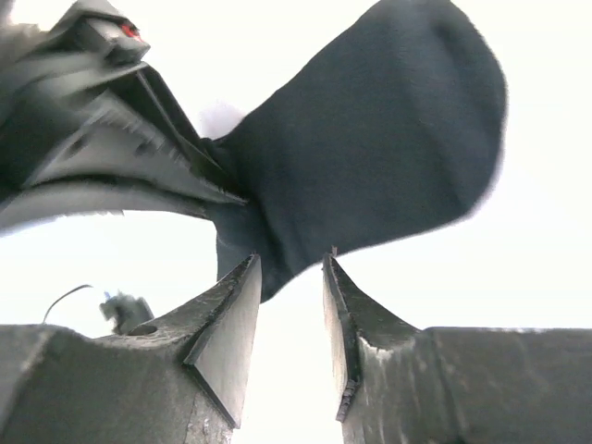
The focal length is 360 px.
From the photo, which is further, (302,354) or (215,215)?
(302,354)

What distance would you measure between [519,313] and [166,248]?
229 millimetres

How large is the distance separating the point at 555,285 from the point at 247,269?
0.119m

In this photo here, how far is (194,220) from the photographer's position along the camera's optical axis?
0.242 meters

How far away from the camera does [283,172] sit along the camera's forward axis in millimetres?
187

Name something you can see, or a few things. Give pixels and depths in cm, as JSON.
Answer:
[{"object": "black sock", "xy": [370, 157], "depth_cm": 16.0}]

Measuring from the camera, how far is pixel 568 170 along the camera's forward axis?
124mm

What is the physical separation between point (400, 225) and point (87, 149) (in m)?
0.124

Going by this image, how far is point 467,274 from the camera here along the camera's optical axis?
157 millimetres

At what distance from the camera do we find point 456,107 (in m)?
0.134

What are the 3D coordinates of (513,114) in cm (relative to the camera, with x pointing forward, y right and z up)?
(12.6, 7.3, 3.7)

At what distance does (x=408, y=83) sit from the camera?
5.45 inches

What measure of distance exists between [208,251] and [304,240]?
8.4 centimetres

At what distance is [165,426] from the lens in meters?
0.062

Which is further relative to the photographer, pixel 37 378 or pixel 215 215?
pixel 215 215

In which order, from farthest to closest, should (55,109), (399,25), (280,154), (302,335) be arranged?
(302,335)
(280,154)
(399,25)
(55,109)

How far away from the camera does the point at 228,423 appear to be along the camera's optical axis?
0.322 ft

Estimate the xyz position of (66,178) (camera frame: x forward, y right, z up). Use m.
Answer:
(0.104, -0.069, 0.012)
